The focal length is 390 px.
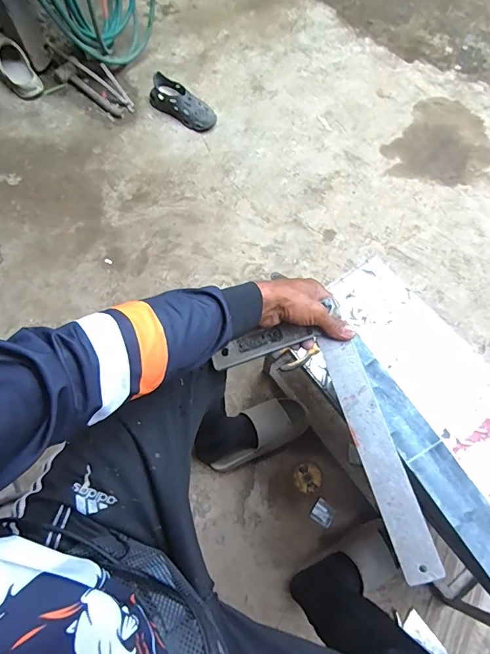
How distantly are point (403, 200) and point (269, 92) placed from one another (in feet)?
2.309

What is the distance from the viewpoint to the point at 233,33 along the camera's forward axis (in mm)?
1718

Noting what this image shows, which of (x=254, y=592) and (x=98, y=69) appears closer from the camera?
(x=254, y=592)

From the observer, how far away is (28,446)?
0.299 m

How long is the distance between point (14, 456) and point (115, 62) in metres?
1.722

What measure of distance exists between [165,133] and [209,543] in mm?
1337

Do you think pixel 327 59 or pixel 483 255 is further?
pixel 327 59

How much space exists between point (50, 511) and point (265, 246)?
0.977m

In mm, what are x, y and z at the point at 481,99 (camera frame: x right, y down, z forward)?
(923, -887, 1522)

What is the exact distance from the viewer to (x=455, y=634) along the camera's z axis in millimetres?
845

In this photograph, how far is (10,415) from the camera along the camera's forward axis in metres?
0.261

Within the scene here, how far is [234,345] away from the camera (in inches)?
21.47

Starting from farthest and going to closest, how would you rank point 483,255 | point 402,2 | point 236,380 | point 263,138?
point 402,2 → point 263,138 → point 483,255 → point 236,380

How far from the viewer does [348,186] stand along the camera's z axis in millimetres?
1347

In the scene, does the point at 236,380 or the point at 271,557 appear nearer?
the point at 271,557

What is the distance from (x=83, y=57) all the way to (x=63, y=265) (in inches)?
34.17

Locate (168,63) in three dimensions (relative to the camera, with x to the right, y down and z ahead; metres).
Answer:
(-0.317, -1.087, 1.610)

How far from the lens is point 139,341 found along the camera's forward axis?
1.197 feet

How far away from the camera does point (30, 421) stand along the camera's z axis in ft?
0.921

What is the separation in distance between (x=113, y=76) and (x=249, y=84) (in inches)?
20.70

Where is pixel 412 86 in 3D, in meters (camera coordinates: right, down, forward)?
(0.665, -0.957, 1.552)

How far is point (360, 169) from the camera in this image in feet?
4.520

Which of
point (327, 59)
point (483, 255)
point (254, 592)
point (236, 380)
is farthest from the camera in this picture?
point (327, 59)
